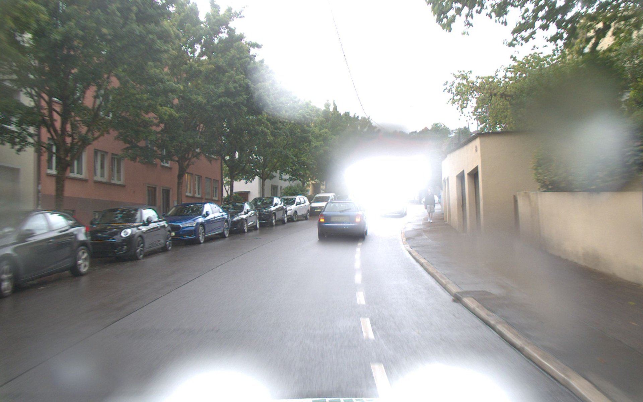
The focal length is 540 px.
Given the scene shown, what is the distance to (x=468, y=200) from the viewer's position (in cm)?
1955

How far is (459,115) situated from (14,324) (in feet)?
69.5

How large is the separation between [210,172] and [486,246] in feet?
87.2

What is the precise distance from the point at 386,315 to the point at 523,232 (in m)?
8.83

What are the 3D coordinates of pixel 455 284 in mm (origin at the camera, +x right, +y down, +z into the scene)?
(2176, 1397, 9119)

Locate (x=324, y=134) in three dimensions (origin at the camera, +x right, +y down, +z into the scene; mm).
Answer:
(-173, -5133, 46390)

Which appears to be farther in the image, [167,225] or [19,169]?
[19,169]

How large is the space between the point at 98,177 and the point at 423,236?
49.7ft

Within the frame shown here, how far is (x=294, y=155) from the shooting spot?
41.6m

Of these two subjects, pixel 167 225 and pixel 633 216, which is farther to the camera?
pixel 167 225

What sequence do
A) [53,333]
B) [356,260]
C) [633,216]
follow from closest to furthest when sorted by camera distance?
[53,333], [633,216], [356,260]

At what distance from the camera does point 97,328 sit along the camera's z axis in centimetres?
648

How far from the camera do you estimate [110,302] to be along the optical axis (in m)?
8.20

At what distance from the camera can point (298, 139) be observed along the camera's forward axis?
3819 cm

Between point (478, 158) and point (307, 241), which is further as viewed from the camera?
point (307, 241)

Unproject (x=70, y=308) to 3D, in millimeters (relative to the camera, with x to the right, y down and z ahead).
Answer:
(-3688, 1525, 7789)

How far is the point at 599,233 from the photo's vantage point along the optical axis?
31.7 feet

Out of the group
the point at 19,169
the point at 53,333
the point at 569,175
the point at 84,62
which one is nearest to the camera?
the point at 53,333

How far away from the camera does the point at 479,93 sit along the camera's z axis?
2376cm

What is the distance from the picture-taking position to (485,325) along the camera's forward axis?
6.79 meters

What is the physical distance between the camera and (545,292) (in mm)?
8137

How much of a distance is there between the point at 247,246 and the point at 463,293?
10.2m

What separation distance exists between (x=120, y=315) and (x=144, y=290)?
2.10m
